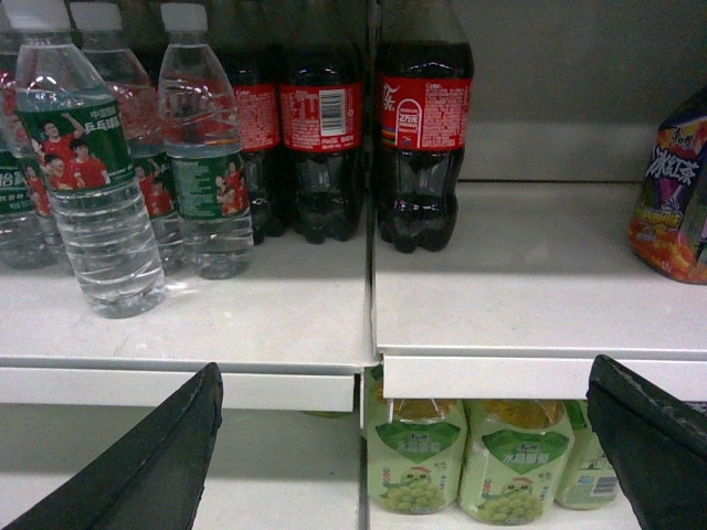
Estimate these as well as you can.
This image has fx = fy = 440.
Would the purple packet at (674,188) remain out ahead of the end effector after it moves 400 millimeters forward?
no
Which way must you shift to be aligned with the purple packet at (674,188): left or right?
right
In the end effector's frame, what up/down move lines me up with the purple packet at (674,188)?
53 millimeters down
